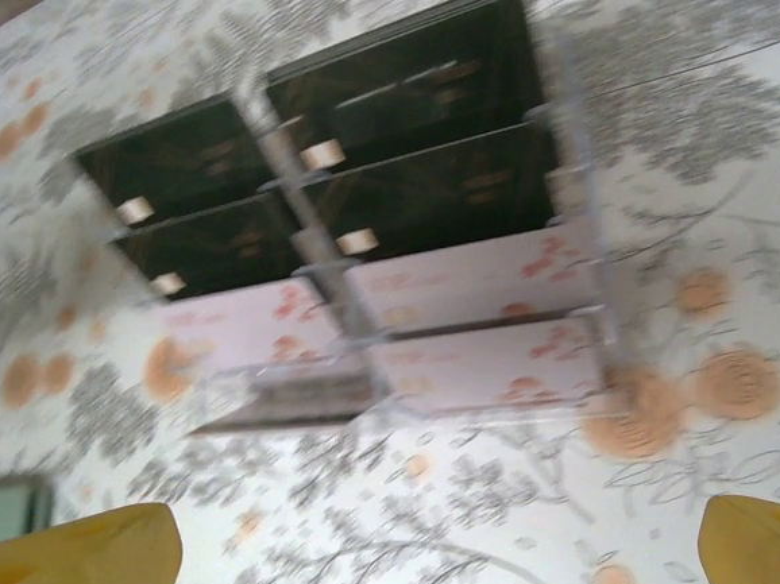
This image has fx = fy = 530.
Input: You're trying to reach the pale pink credit card at pixel x=529, y=273. Move left or right?
Output: Right.
Input: Estimate how much forward motion is left before the fingertips come level with the pale pink credit card at pixel x=529, y=273. (in metres) Roughly is fine.
Output: 0.10 m.
Input: On which side, left or right, of the fingers is the card holder at pixel x=193, y=161?
Output: Left.
Input: How far should the end effector advance along its axis to be level with the card holder at pixel x=193, y=161 in metres? Roughly is fine.
Output: 0.14 m.
Input: Determine the vertical component, in the gripper camera image, of the pale pink credit card at pixel x=529, y=273's offset from the gripper's pointing line. (in metres) Roughly is fine.
Output: Up: 0.01 m.
Input: For the hand to aim right at the card holder at pixel x=193, y=161, up or down according to its camera?
Output: Up.
